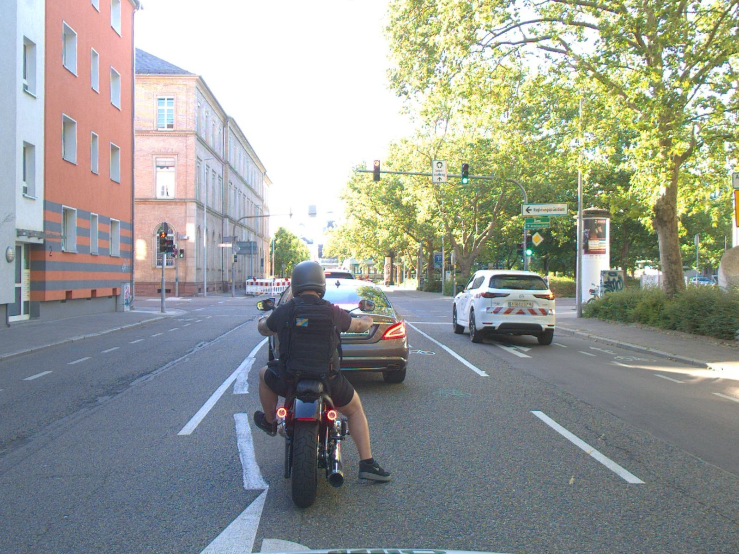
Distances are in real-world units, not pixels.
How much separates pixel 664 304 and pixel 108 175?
19.6 metres

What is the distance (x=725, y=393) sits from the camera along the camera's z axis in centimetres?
1042

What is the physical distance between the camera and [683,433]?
7601 mm

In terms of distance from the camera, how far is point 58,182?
22.6 meters

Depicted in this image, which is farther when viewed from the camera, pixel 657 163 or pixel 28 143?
pixel 28 143

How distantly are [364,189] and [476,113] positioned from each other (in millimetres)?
51084

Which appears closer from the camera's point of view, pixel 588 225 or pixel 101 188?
pixel 101 188

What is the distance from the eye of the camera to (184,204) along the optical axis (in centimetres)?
4780

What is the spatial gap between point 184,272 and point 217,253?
9151 mm

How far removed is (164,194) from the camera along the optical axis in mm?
48372

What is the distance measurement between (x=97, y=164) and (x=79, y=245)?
3530 millimetres

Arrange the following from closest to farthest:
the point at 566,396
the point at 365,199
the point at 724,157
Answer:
the point at 566,396 < the point at 724,157 < the point at 365,199

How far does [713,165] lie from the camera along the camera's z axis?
21.9 m

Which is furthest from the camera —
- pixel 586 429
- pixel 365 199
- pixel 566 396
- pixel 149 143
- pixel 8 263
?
pixel 365 199

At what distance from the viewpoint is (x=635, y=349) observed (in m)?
17.0

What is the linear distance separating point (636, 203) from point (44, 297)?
57.7 feet

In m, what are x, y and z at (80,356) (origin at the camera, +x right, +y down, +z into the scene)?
(-5.59, 1.47, 14.27)

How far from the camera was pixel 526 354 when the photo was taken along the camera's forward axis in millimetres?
15113

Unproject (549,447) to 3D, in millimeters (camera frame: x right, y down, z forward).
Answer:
(1631, 1471, 6824)

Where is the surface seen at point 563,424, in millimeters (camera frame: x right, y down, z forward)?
(2024, 1467, 7864)

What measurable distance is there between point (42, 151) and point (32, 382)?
12.6 metres

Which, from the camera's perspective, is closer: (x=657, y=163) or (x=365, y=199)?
(x=657, y=163)

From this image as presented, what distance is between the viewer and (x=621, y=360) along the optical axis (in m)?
14.3
